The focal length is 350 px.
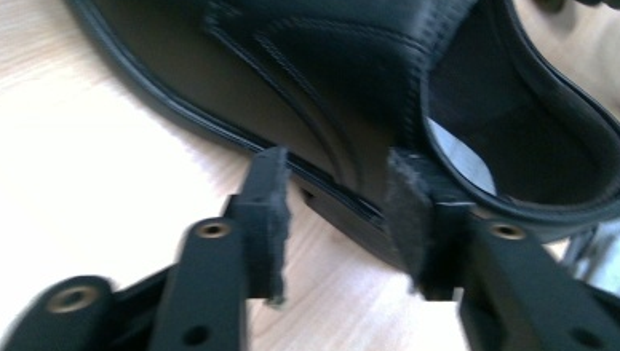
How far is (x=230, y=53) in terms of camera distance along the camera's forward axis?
11.8 centimetres

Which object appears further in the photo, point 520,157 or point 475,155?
point 475,155

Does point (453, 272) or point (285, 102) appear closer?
point (453, 272)

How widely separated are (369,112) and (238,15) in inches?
2.16

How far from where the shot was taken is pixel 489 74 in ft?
0.507

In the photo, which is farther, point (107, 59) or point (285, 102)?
point (107, 59)

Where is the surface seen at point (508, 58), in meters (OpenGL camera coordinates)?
(0.083, 0.049, -0.145)

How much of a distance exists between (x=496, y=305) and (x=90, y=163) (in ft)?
0.486

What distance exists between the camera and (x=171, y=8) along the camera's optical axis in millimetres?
117

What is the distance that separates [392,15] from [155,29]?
0.287 feet

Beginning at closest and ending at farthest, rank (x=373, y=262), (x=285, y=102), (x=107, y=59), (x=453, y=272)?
(x=453, y=272) < (x=285, y=102) < (x=107, y=59) < (x=373, y=262)

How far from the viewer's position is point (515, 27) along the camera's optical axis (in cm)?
13.5

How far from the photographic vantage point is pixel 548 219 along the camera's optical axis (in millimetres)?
93

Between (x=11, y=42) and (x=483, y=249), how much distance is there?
18.7cm

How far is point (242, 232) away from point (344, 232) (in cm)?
10.5

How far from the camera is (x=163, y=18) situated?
0.399 ft

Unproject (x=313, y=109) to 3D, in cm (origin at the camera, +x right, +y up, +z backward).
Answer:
(0.1, 2.3, -11.9)

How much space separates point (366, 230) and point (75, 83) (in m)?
0.142

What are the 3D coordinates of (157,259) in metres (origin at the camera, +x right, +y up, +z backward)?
(-0.062, -0.034, -0.140)

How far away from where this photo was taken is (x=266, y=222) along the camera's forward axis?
0.249 feet

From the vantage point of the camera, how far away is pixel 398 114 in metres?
0.091

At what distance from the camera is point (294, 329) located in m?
0.154

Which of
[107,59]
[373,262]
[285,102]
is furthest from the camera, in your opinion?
[373,262]
